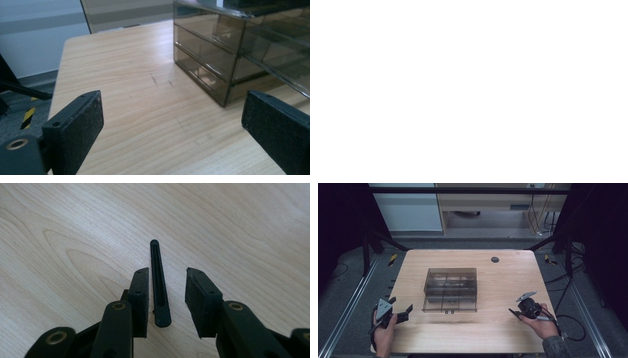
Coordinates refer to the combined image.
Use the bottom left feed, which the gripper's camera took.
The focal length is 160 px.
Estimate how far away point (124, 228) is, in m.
0.151
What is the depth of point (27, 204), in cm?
14.6
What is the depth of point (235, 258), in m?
0.158
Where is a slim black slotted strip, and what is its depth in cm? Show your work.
Pixel: (159, 284)
Edge pixels: (150, 242), (164, 327)
Size in pixels = sqrt((164 - 150)^2 + (327 - 242)^2) = 86 px
True size: about 7.6 cm
Depth = focal length * true size / size in pixels = 160 * 7.6 / 86 = 14.1 cm
